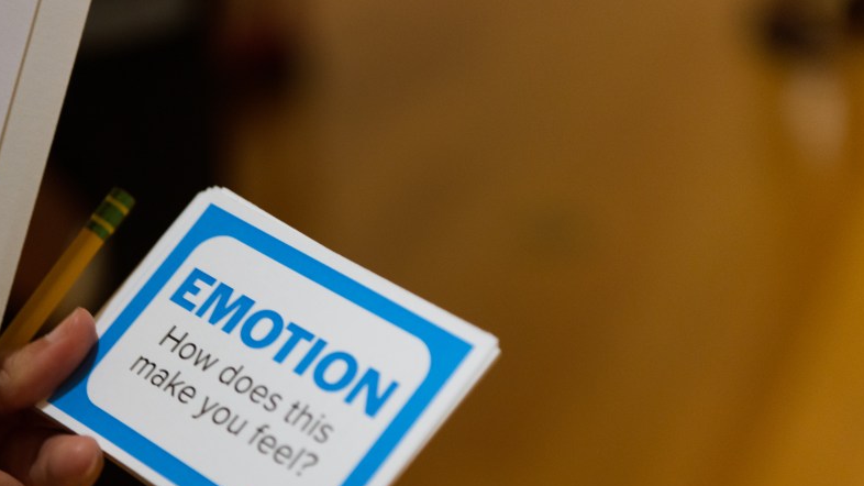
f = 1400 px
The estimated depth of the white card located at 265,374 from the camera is 37.6 centimetres.
